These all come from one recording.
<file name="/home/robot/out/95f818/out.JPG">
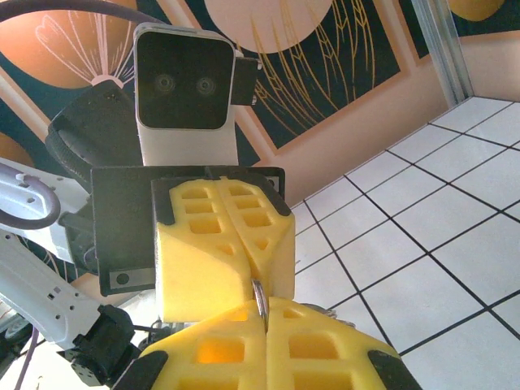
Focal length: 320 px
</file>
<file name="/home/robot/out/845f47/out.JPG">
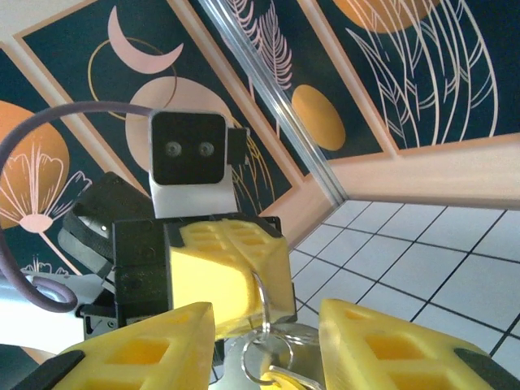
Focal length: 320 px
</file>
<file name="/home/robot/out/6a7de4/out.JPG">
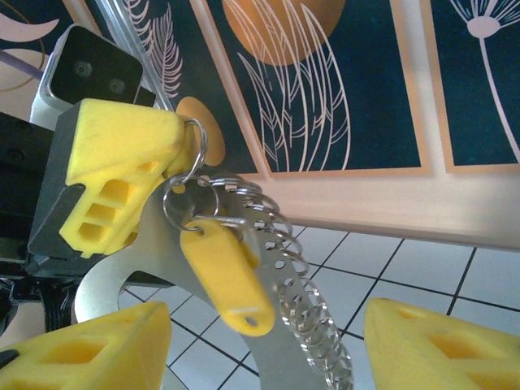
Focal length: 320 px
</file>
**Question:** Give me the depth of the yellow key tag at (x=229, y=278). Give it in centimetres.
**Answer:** 9.5 cm

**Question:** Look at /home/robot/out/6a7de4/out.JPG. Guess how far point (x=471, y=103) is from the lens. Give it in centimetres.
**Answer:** 38.4 cm

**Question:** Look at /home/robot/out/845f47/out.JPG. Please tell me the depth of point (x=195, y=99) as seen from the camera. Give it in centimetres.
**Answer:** 77.5 cm

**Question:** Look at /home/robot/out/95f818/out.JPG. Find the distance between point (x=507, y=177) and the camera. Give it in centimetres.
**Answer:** 42.9 cm

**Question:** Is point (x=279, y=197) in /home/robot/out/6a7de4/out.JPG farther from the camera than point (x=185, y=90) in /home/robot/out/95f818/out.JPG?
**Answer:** yes

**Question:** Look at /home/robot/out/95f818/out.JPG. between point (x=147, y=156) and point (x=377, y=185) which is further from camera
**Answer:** point (x=377, y=185)

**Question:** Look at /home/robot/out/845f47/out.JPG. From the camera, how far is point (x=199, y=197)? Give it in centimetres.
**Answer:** 19.0 cm

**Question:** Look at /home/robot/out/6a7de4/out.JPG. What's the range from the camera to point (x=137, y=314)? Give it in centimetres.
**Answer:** 8.1 cm

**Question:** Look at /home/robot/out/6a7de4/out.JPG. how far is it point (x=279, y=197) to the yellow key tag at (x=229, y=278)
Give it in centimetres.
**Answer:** 62.3 cm

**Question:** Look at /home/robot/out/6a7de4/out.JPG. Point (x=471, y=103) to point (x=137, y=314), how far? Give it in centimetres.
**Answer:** 44.2 cm

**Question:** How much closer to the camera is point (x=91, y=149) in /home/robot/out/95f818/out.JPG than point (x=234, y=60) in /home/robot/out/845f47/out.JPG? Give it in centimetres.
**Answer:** 59.8 cm

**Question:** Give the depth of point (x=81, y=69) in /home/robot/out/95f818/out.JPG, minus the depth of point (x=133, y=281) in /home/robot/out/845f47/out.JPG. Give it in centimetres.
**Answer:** 43.6 cm

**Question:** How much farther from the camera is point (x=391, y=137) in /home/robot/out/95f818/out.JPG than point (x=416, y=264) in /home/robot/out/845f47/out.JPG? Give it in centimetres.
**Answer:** 21.4 cm

